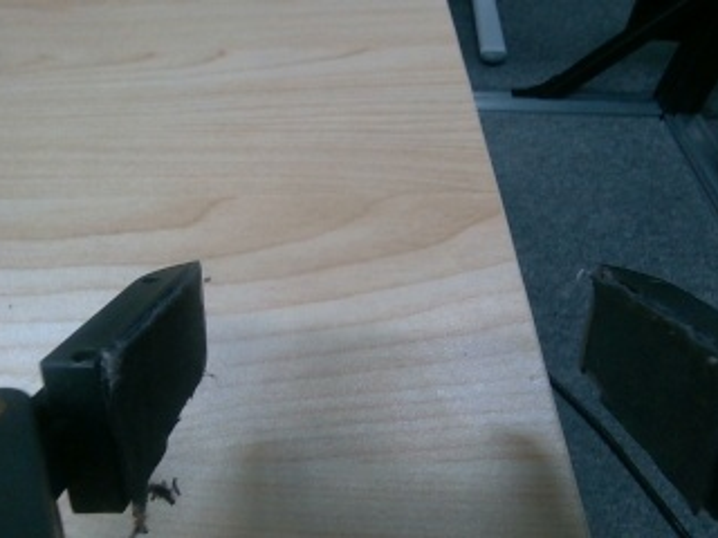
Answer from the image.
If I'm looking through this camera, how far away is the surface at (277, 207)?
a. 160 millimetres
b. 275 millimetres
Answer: a
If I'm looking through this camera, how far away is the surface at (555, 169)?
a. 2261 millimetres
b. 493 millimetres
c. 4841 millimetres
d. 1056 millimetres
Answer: d
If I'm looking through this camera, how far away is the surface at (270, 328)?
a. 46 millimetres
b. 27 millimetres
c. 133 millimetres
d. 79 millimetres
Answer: c
